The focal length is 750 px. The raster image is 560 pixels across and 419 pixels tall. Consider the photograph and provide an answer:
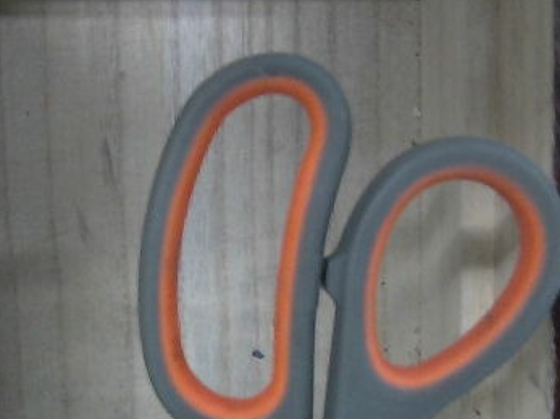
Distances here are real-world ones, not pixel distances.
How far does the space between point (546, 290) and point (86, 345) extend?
0.134 m

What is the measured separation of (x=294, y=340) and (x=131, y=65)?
0.112 meters

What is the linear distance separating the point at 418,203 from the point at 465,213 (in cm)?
3.2

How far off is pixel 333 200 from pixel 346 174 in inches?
3.17

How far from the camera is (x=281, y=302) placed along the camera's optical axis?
5.70 inches

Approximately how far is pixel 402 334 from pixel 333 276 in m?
0.091

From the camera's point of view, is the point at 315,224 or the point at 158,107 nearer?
the point at 315,224

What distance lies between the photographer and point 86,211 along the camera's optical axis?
8.68 inches

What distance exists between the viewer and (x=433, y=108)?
0.717 feet

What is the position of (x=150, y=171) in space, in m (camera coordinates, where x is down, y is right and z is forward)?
(-0.011, -0.038, 0.222)

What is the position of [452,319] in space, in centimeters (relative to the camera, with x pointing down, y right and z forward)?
(2.9, 4.6, 19.9)

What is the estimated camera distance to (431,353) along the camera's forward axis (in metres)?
0.216

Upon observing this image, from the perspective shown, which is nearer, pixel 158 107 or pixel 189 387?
pixel 189 387

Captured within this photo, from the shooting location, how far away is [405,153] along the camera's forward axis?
0.146 m

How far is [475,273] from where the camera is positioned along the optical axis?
19.1 centimetres

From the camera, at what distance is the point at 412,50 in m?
0.225

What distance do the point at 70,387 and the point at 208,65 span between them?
104 millimetres

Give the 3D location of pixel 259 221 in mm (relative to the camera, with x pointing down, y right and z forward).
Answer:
(4, -6, 224)

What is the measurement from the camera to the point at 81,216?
0.723 ft

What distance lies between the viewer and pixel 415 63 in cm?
22.6

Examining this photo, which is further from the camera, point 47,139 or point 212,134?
point 47,139
